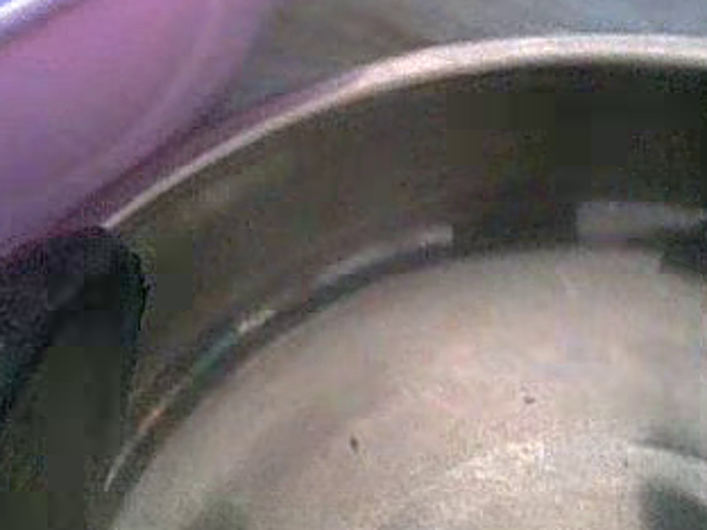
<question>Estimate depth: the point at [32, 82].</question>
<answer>roughly 9.2 centimeters</answer>
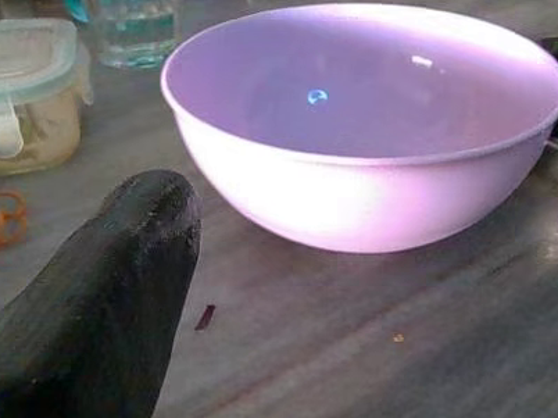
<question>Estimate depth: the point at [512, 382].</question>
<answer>roughly 16.0 centimeters</answer>
